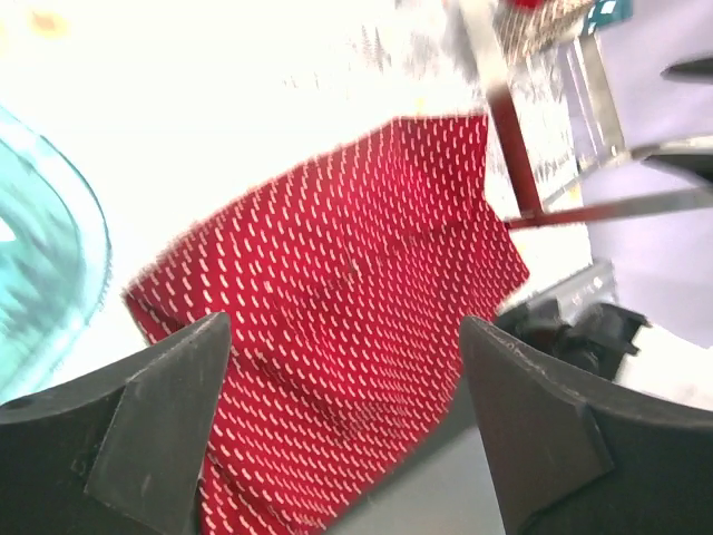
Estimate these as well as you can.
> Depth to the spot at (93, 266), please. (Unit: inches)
12.3 in
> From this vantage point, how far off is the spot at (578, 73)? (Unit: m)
0.681 m
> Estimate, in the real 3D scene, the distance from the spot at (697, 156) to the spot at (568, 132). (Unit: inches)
18.7 in
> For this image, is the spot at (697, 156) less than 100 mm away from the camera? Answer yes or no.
No
